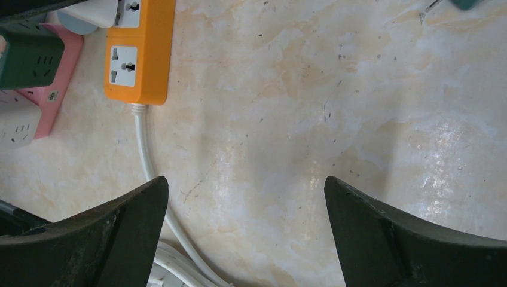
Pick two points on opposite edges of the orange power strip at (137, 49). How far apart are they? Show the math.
True size ~ 5.7 cm
Edge pixels: (106, 47), (170, 53)
Size in the image = sqrt((170 - 106)**2 + (53 - 47)**2) = 64 px
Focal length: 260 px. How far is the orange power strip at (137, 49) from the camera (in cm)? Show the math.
Distance = focal length * true size / size in the image = 260 * 5.7 / 64 = 23.2 cm
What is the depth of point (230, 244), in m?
0.233
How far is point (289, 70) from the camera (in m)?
0.197
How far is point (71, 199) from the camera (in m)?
0.328
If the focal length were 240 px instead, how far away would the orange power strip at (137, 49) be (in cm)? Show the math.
Distance = focal length * true size / size in the image = 240 * 5.7 / 64 = 21.4 cm
